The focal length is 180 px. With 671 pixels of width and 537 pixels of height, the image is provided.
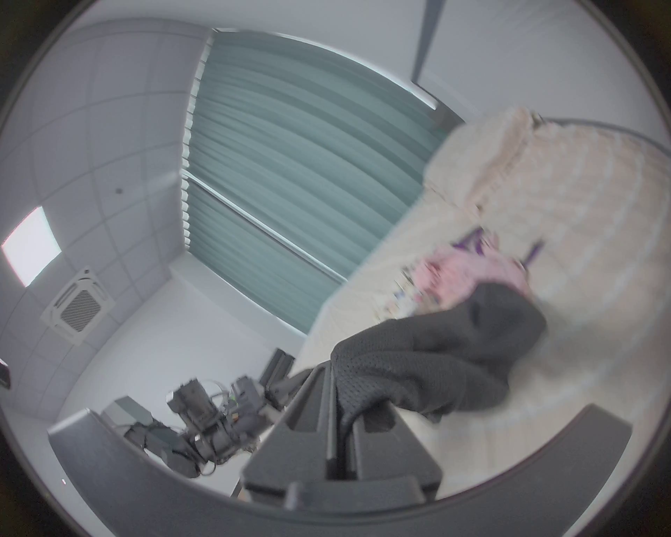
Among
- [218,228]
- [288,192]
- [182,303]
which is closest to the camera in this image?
[288,192]

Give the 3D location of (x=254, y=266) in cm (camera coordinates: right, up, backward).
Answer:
(-116.0, 4.0, -248.8)

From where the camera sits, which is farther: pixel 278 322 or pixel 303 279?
pixel 278 322

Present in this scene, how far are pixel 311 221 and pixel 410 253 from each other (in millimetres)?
1261

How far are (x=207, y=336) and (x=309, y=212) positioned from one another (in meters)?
2.591

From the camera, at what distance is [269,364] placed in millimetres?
2547

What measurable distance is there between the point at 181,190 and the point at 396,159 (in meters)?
2.819

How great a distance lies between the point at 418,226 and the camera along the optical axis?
0.831m

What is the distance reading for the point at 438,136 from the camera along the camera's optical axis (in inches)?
42.48

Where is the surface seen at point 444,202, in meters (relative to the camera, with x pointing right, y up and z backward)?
(0.466, 0.280, -0.672)

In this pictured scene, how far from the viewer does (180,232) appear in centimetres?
246.6

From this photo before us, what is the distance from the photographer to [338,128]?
122.4cm

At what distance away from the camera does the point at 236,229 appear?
85.58 inches

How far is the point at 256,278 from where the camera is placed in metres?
2.643

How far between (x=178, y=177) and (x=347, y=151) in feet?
7.542

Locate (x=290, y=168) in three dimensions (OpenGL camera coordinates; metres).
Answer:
(-0.414, 0.932, -1.525)

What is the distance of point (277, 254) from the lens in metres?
2.208

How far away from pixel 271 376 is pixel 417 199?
295.3 centimetres

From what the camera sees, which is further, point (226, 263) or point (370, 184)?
point (226, 263)

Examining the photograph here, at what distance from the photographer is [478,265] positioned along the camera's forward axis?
309 millimetres

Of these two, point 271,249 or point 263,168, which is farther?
point 271,249

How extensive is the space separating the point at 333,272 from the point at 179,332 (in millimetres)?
2709

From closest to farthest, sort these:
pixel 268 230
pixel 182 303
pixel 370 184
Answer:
1. pixel 370 184
2. pixel 268 230
3. pixel 182 303
